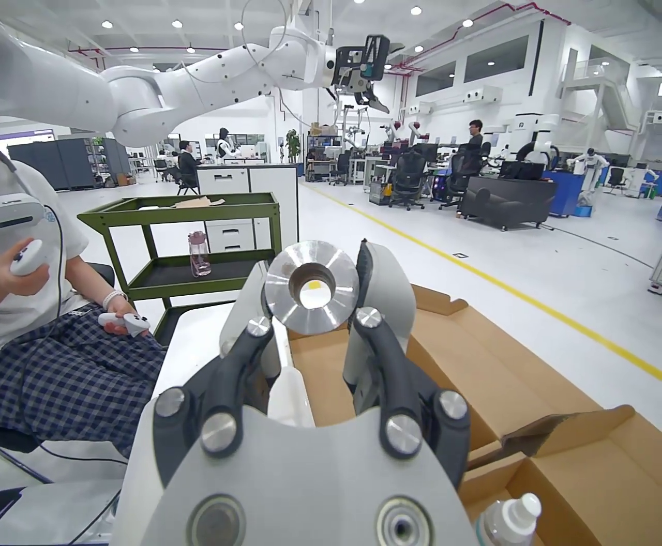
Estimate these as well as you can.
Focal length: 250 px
Okay, the spot at (544, 440) versus the spot at (263, 137): which one's closer to the camera?
the spot at (544, 440)
Report the depth value at the spot at (404, 67). A rough figure will do.
6.5 meters
How far are the spot at (570, 64) and the spot at (544, 440) from each other? A rough figure will do.
6.9 meters
How far away does the spot at (87, 33) sit from the point where this was shot? A rough figure will do.
4.5 meters
please estimate depth for the spot at (570, 64)
A rough figure will do.
4.0 meters
please estimate depth for the spot at (262, 108)
A rough figure will do.
6.2 meters
